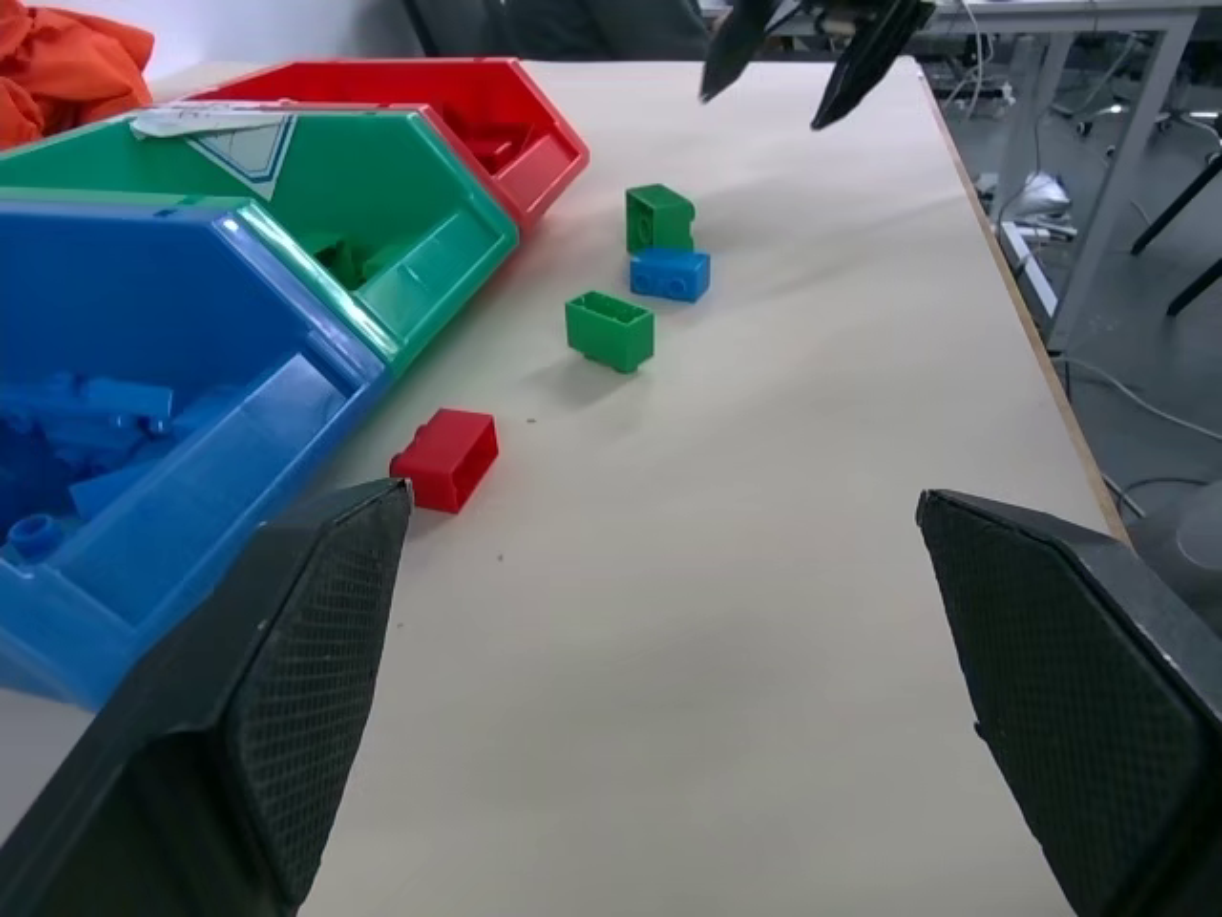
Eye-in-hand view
Question: How wide is the green block at x=608, y=329, for grasping purposes (millimeters)?
Answer: 25 mm

Question: Can you tell how far the green block at x=608, y=329 is from the camera (millimeters)?
Answer: 284 mm

Question: To pick up the blue block at x=659, y=272, how wide is it across (millimeters)?
Answer: 22 mm

Question: Compute the depth of the red block at x=451, y=453 in camera coordinates. (Unit: millimeters)
Answer: 228 mm

Question: What would a ruler say the blue block at x=659, y=272 is, lengthwise (millimeters)?
Answer: 35 mm

Question: How long is the green block at x=608, y=329 in reality (millimeters)?
Answer: 37 mm

